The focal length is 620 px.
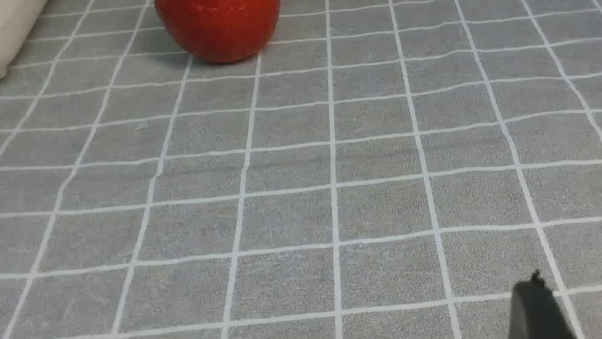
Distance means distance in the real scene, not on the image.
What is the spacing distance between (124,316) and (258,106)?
0.16 meters

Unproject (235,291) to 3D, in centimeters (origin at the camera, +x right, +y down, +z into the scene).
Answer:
(-2.9, 5.5, 28.2)

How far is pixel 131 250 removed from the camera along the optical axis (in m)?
0.31

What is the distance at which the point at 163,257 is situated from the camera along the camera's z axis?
305 millimetres

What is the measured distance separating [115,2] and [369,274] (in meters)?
0.36

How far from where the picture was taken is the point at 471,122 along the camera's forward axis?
1.143 ft

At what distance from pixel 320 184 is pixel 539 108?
137 millimetres

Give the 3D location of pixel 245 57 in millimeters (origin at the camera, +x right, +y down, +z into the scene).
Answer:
(-38, -77, 430)

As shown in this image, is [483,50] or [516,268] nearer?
[516,268]

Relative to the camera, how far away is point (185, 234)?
315 mm

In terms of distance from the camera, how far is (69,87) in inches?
17.15

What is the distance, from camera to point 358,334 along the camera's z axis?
255 mm

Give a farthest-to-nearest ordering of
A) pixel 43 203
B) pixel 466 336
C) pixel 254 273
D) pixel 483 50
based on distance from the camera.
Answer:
pixel 483 50
pixel 43 203
pixel 254 273
pixel 466 336

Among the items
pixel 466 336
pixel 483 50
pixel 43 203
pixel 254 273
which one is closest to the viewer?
pixel 466 336

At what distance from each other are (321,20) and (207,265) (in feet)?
0.78

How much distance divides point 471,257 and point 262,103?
0.18 meters

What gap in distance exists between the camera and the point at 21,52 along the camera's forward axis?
484 mm

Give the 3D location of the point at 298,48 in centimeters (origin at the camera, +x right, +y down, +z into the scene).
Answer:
(-0.2, -8.5, 43.7)

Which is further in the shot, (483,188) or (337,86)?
(337,86)

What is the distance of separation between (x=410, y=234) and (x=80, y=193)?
0.593 feet

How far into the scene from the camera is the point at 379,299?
26.7 cm

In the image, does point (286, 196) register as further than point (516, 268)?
Yes

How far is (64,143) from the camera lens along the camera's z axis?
387mm
